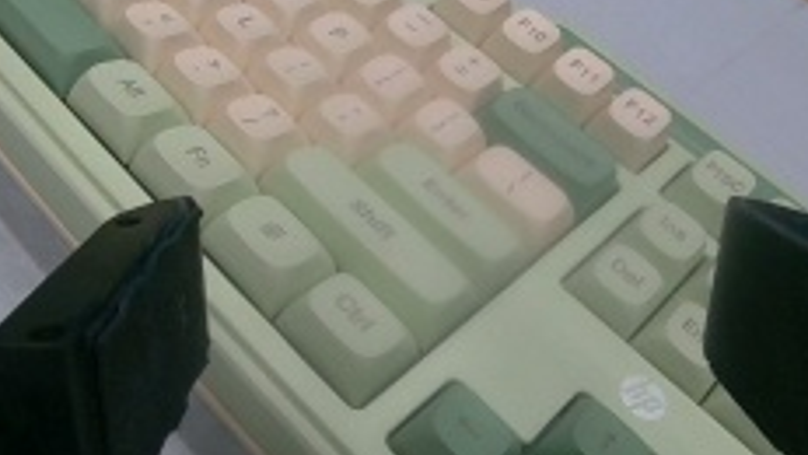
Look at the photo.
I need the width of the Ctrl key at pixel 341,323.
Answer: 2.2 centimeters.
Which of the Ctrl key at pixel 341,323 and the keyboard is the camera farther from?
[A] the keyboard
[B] the Ctrl key
Answer: A
